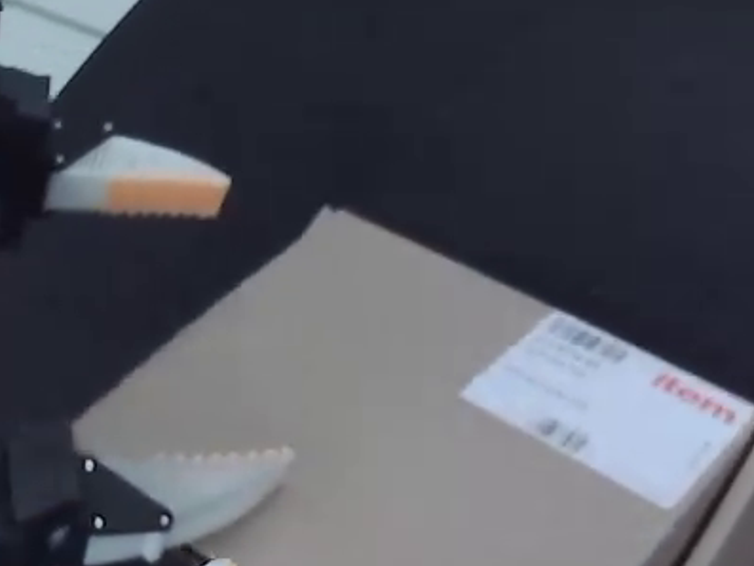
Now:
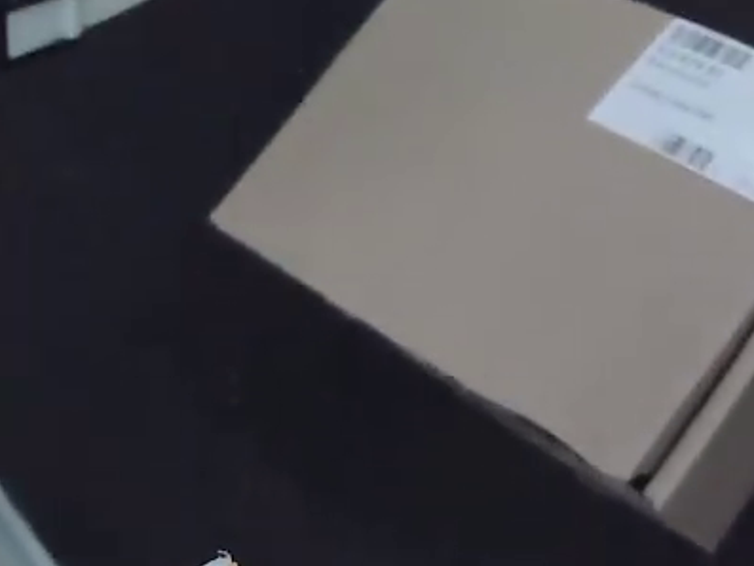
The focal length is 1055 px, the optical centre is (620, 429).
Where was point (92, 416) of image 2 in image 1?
out of view
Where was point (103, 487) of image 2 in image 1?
out of view
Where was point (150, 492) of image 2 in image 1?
out of view
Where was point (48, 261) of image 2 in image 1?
out of view
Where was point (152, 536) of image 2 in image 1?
out of view
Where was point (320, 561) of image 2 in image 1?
out of view
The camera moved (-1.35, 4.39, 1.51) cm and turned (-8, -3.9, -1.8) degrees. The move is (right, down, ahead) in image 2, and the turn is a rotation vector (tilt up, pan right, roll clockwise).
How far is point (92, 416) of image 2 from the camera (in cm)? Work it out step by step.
Same point in image 1: out of view, so can't triangulate
Estimated depth ≈ 41.7 cm
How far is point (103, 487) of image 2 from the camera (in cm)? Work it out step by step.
Same point in image 1: out of view, so can't triangulate
Estimated depth ≈ 40.5 cm
